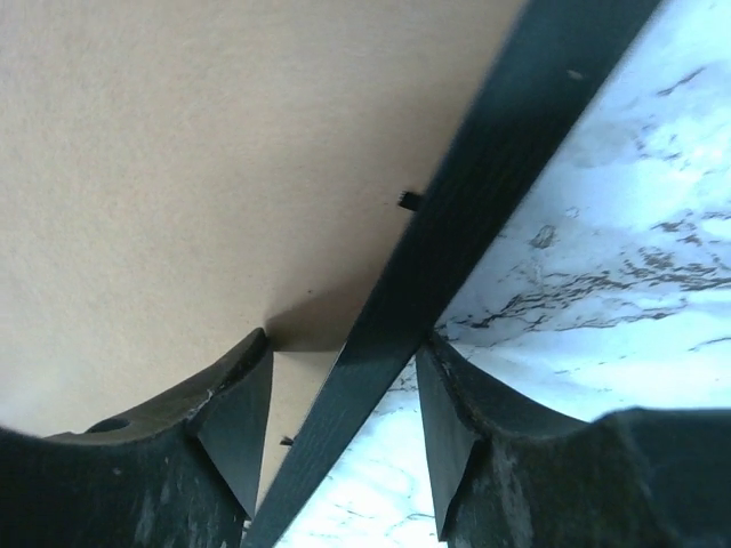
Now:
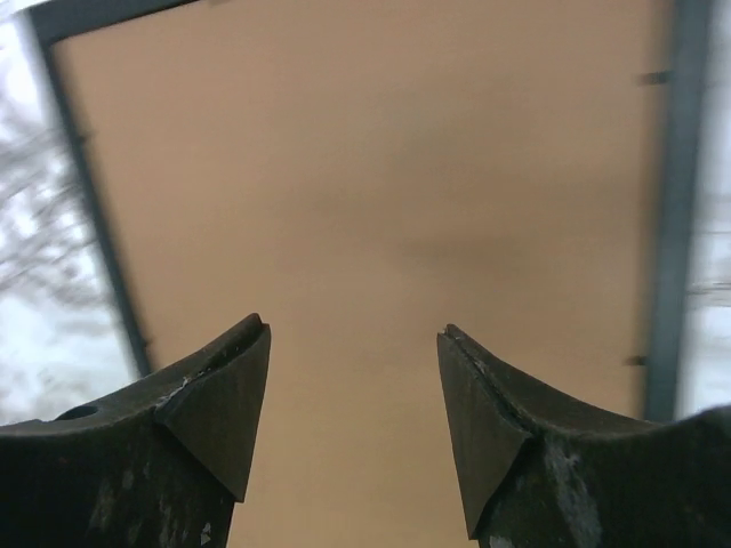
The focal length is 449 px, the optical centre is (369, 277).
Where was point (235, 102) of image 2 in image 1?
out of view
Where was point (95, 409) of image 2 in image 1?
on the gripper
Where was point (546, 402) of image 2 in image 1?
on the gripper
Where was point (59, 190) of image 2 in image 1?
out of view
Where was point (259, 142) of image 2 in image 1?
out of view
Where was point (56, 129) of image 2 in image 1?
out of view
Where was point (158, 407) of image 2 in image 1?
on the gripper
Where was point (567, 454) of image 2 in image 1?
on the gripper
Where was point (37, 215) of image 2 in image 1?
out of view
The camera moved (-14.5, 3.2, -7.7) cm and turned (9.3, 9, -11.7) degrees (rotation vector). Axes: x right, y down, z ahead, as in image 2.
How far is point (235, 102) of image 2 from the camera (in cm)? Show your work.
In image 1: out of view, so can't triangulate
Estimated depth: about 25.9 cm
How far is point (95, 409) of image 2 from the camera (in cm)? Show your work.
In image 1: it moves with the camera, so can't triangulate
Estimated depth: about 8.1 cm
